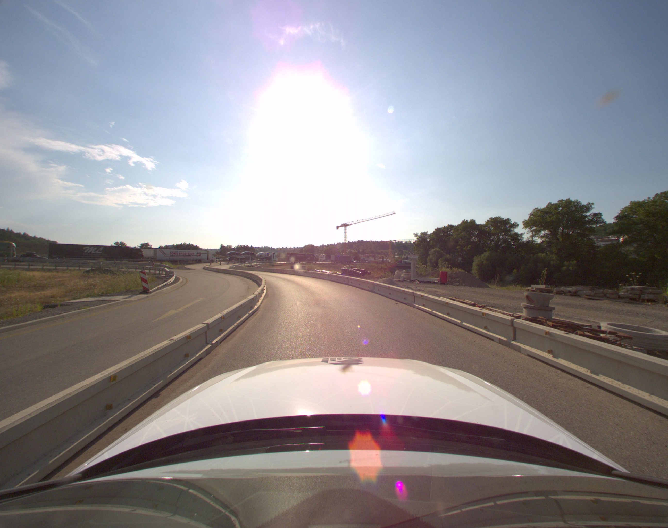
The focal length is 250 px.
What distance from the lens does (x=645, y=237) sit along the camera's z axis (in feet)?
237

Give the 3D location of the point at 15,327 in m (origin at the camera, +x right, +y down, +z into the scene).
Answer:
(-8.03, 1.58, 6.20)

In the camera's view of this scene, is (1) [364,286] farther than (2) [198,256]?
No

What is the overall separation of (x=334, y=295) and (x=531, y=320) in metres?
7.66

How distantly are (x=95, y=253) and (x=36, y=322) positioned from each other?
241ft

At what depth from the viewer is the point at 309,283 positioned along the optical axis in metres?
17.8

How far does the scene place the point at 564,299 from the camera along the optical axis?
1020 cm

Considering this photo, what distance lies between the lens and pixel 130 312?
8452mm

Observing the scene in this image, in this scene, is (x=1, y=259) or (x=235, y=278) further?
(x=1, y=259)

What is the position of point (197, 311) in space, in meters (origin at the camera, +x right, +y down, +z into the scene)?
(-4.72, 1.60, 8.32)

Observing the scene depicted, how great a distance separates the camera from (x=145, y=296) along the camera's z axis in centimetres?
1294

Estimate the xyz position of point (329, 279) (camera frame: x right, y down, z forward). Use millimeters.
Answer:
(-706, 1321, 19542)

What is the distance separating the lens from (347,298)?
10.5 m

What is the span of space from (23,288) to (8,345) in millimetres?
19048

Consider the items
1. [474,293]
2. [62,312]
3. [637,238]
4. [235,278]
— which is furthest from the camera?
[637,238]

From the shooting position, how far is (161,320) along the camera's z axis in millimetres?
7023

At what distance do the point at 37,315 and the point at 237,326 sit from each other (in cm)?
698

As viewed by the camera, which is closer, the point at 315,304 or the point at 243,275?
the point at 315,304

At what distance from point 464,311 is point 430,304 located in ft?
5.06

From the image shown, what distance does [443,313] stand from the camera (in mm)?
6533

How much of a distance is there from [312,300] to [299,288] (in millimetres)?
4834

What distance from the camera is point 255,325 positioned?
250 inches

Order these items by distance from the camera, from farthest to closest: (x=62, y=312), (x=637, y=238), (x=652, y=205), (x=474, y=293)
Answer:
(x=637, y=238) > (x=652, y=205) > (x=474, y=293) > (x=62, y=312)
